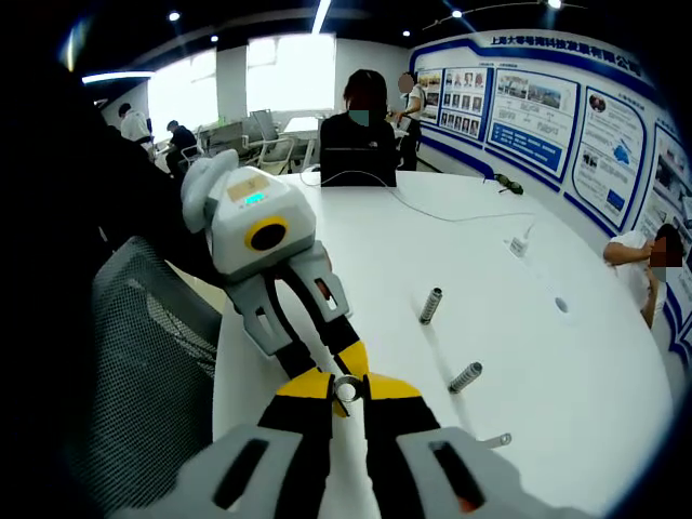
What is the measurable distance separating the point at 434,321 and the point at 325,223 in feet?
0.969

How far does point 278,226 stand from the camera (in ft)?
0.410

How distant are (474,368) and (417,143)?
2.526 meters

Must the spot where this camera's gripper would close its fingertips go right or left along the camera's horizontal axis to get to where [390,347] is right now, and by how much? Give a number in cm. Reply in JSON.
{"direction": "right", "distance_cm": 4.5}

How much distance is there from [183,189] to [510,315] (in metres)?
0.426

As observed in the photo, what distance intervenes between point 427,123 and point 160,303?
4.213 meters

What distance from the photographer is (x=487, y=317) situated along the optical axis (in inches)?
11.46

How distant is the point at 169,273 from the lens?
0.685 feet

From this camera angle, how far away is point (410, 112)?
198.4cm

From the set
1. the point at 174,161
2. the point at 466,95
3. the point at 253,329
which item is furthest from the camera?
the point at 174,161

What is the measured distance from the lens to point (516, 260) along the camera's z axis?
40.4cm

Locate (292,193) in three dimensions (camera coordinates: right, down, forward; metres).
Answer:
(-0.032, -0.042, 0.121)

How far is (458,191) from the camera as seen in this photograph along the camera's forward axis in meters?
0.674

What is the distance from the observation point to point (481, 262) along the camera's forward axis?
0.392 m

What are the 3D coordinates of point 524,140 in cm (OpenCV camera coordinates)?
(180.9, -131.5, 154.0)

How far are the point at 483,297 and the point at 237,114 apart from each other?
15.806ft

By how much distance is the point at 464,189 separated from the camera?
27.60 inches

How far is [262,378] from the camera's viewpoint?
0.217 meters

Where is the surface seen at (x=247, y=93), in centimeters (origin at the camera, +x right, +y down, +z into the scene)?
(-192.9, -327.9, 302.9)

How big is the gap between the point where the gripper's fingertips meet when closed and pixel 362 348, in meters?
0.033

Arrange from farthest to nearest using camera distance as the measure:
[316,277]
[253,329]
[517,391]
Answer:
[517,391] → [316,277] → [253,329]

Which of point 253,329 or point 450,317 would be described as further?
point 450,317

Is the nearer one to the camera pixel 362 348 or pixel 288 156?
pixel 362 348

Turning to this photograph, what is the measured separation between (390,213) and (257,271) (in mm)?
413

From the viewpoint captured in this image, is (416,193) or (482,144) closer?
(416,193)

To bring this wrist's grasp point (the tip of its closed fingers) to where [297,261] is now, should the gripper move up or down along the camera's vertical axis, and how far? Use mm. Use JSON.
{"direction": "up", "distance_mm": 67}

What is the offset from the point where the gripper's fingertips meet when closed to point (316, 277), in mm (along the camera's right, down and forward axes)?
(-29, -54, 45)
